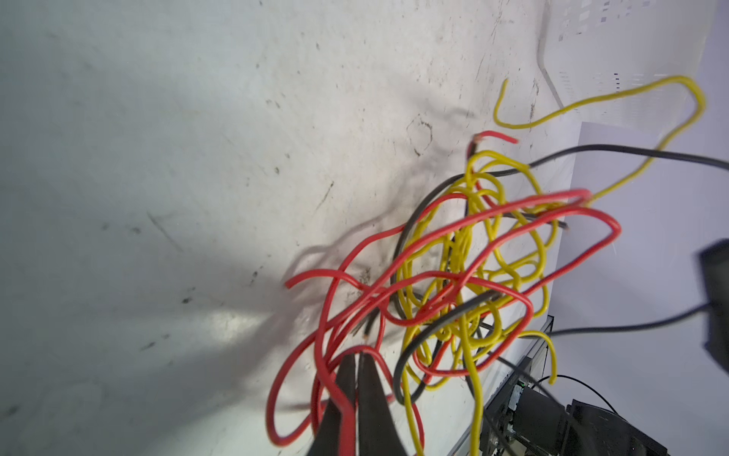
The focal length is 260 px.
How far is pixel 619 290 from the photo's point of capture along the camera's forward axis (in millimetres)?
530

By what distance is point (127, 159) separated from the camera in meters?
0.062

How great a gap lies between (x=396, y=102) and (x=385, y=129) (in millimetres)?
14

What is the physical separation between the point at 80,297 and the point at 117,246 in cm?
1.3

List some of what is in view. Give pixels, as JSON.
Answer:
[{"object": "red cable", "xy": [327, 379]}]

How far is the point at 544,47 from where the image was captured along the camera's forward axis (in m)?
0.255

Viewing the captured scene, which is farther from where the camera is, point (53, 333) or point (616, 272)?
point (616, 272)

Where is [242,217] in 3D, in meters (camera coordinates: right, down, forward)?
(-0.037, -0.002, 0.083)

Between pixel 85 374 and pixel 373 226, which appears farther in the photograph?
pixel 373 226

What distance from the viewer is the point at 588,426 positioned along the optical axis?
0.315m

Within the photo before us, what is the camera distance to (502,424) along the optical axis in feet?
1.165

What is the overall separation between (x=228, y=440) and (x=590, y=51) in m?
0.359

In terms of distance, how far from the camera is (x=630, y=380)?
0.529 metres

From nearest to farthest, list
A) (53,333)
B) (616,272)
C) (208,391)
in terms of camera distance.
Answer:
(53,333)
(208,391)
(616,272)

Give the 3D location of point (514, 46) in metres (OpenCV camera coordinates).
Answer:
(0.134, -0.142, 0.219)

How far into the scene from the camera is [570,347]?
1.962 feet

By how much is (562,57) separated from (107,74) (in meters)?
0.338

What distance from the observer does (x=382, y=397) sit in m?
0.072
